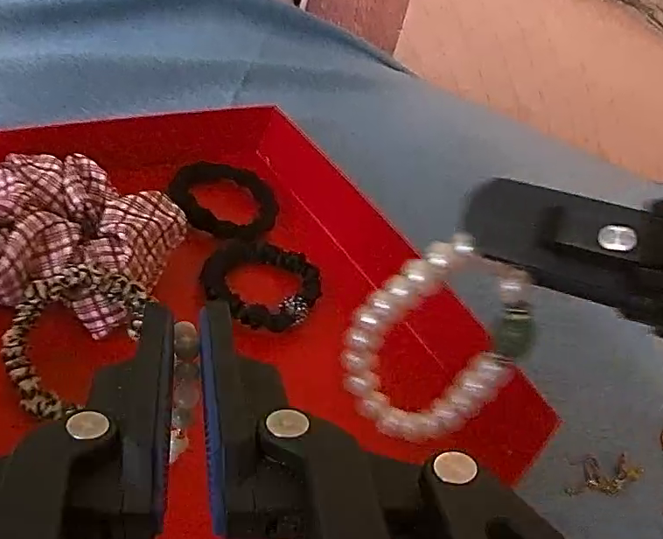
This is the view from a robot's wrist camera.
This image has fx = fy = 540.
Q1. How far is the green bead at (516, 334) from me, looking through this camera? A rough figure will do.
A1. Around 5 inches.

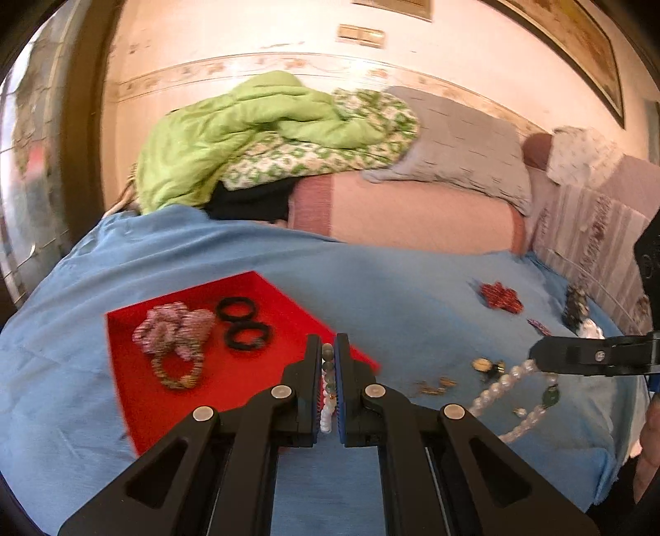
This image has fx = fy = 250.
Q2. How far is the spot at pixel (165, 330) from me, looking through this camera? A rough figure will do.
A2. Around 9 inches.

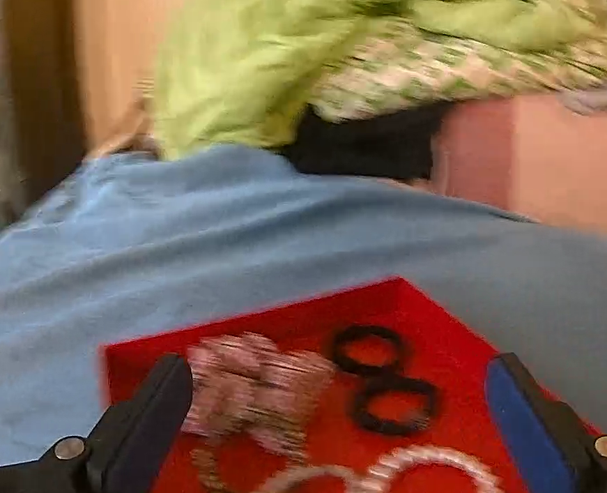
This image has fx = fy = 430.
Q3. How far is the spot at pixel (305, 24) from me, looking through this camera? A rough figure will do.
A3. Around 23 inches.

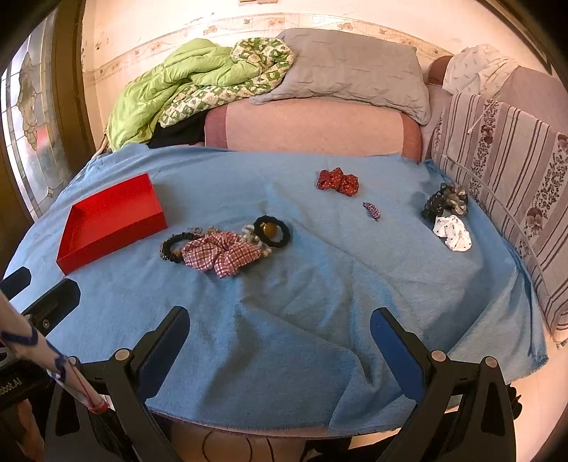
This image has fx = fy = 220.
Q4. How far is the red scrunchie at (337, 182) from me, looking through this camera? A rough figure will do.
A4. Around 17 inches.

